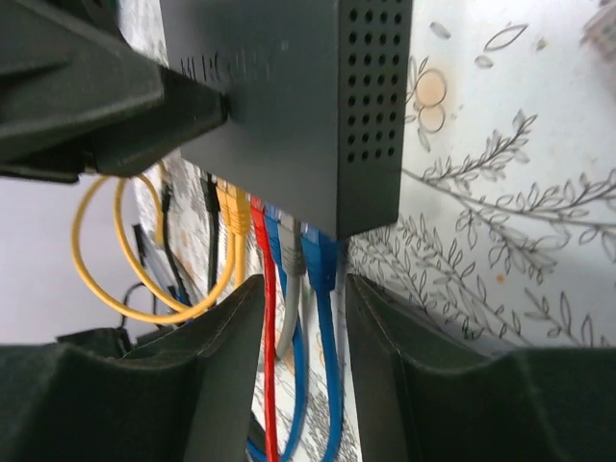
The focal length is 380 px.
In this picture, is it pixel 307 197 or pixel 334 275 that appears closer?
pixel 307 197

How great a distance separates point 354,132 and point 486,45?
0.119 feet

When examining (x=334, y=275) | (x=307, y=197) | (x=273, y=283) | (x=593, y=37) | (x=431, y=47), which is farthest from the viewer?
(x=273, y=283)

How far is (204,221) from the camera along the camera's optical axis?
0.31 metres

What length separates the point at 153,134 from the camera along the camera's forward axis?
0.535 feet

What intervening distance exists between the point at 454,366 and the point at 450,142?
5.9 cm

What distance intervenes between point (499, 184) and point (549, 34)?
3.2 cm

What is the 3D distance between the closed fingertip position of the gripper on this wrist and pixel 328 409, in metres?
0.09

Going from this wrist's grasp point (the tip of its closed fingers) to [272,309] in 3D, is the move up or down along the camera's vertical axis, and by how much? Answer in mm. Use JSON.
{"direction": "down", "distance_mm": 19}

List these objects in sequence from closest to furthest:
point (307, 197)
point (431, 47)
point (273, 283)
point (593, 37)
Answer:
point (593, 37) → point (431, 47) → point (307, 197) → point (273, 283)

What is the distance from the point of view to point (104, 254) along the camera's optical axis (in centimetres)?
68.7

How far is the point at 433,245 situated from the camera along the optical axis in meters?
0.11

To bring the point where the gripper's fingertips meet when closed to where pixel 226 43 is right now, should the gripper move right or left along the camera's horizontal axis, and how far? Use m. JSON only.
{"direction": "left", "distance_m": 0.030}

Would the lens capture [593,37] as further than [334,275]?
No

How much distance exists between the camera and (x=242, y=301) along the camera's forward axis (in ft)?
0.36

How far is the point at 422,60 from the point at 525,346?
7.9 centimetres

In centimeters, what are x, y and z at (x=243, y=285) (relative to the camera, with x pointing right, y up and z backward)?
(-2.2, -1.7, -13.1)

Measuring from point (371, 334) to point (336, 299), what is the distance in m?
0.08

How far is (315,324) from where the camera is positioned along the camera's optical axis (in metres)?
0.19

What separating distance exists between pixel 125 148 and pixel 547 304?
170 millimetres

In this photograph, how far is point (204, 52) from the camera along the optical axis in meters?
0.16

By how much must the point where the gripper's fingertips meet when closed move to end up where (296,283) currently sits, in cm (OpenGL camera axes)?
(-0.4, -0.2, -1.8)

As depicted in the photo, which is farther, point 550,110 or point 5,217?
point 5,217

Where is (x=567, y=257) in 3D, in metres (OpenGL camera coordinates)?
(0.057, -0.005, -0.082)

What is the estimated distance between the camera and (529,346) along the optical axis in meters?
0.10

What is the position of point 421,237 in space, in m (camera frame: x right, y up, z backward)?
(0.035, -0.001, -0.116)

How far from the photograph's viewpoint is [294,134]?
11.7 centimetres
